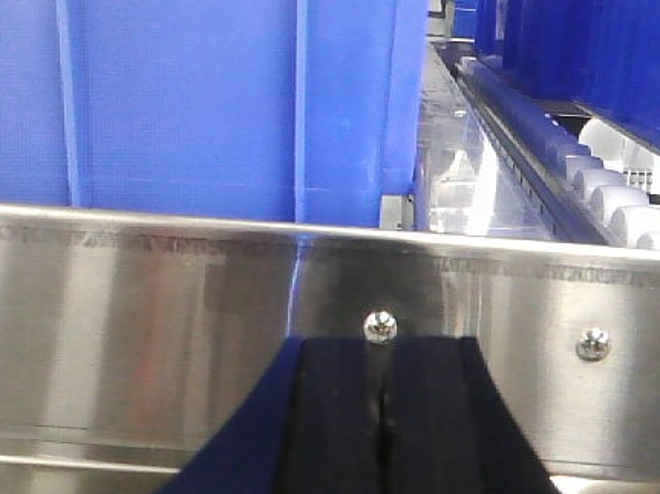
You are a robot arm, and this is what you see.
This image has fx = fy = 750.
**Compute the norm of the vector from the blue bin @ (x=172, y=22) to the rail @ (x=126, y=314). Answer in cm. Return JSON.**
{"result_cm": 9}

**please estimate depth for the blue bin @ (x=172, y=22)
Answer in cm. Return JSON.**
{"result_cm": 23}

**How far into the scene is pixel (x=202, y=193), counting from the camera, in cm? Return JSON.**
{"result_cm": 25}

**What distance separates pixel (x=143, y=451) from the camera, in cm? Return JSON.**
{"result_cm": 24}

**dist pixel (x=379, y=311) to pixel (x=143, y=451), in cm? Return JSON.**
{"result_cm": 9}

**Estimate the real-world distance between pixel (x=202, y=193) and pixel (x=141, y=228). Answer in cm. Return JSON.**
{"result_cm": 3}

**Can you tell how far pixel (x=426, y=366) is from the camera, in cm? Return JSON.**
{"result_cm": 10}

